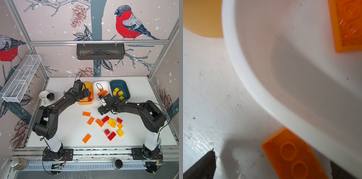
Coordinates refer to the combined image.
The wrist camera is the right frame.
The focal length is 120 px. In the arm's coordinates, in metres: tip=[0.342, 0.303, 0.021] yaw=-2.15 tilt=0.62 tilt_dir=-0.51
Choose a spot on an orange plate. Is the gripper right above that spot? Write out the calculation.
Orange plate: pixel (296, 167)
Going straight down, the gripper lands at: (272, 156)
Gap right in the picture ≈ 0.019 m
Gap up in the picture ≈ -0.005 m
Picture right, in the arm's axes = (cos(yaw), sin(yaw)) = (cos(-2.15), sin(-2.15)) = (-0.547, -0.837)
Picture up, in the arm's axes = (-sin(yaw), cos(yaw)) = (0.837, -0.547)
Move = gap right · picture right + gap up · picture up = 0.019 · (-0.547, -0.837) + (-0.005) · (0.837, -0.547) = (-0.015, -0.013) m
Target = tip + move = (0.342, 0.303) + (-0.015, -0.013) = (0.327, 0.290) m
Length of the move = √((-0.015)² + (-0.013)²) = 0.01985 m
Lined up (within 0.02 m)? 0.01985 < 0.02, so yes
